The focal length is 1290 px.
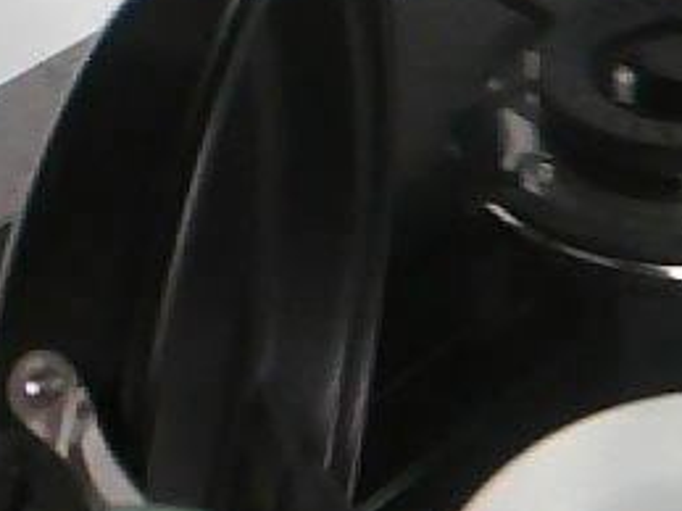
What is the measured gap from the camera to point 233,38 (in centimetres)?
15.7

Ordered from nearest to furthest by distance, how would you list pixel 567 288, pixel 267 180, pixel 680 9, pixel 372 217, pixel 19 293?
pixel 19 293, pixel 267 180, pixel 372 217, pixel 567 288, pixel 680 9

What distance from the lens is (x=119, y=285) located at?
5.51 inches

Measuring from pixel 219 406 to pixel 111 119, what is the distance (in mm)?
93

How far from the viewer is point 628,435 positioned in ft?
1.288

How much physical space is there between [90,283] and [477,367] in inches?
13.39

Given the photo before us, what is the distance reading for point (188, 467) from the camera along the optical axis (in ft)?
0.679

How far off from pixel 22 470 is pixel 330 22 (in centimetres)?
14.9

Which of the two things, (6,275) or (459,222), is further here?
(459,222)

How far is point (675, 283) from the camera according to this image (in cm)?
48.9

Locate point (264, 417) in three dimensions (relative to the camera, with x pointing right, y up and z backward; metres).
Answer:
(-0.007, -0.015, -0.122)

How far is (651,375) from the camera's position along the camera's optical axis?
1.521 feet

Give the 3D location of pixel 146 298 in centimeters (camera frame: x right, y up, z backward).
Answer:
(-2.1, -0.5, -14.0)

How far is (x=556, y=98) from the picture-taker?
0.527 m

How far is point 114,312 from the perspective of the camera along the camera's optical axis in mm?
139

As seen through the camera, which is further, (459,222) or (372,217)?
(459,222)

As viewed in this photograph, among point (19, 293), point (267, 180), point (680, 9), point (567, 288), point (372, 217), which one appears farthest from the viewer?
point (680, 9)

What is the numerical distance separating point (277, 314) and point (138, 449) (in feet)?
0.426

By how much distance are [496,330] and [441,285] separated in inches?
1.25

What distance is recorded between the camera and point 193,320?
0.754 feet

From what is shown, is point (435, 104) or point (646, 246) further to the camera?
point (435, 104)

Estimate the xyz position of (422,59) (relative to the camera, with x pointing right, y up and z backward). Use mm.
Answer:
(38, 93, -619)
